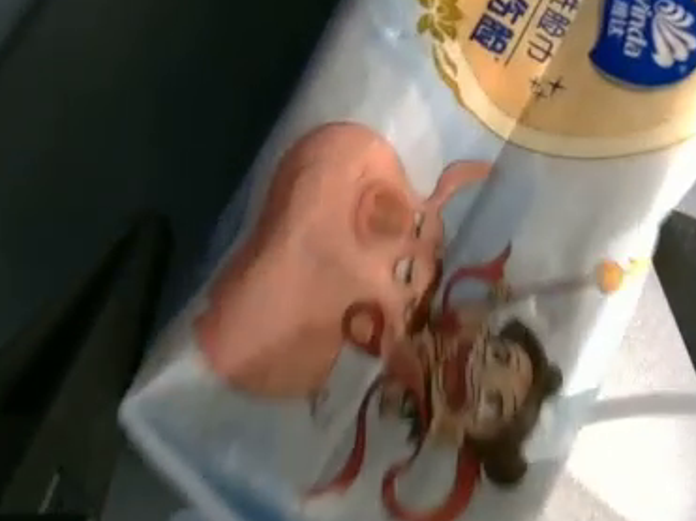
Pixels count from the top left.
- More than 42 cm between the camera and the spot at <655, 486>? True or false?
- False.
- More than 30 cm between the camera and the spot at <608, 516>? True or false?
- False.
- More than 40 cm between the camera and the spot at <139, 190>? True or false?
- False.
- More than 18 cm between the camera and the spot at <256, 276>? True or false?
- False.
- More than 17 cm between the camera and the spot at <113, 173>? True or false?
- True.
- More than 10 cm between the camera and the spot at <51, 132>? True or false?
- True.
